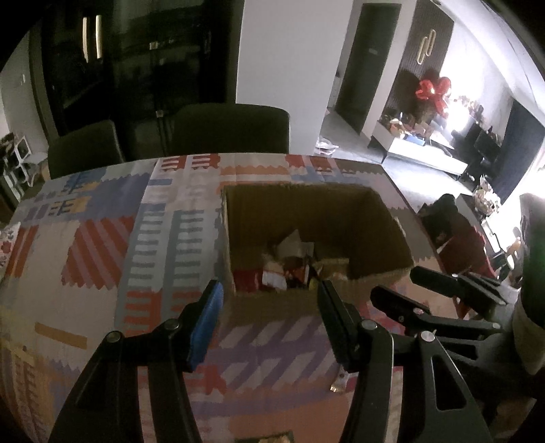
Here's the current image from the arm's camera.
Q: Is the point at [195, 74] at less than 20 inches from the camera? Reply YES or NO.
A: NO
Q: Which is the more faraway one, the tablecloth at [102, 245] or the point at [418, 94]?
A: the point at [418, 94]
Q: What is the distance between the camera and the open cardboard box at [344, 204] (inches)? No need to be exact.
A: about 13 inches
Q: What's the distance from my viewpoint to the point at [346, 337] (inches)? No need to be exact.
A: about 3 inches
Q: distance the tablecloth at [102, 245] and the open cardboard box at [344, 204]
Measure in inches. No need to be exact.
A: about 19 inches
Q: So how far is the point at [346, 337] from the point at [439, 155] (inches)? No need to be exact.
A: about 125 inches
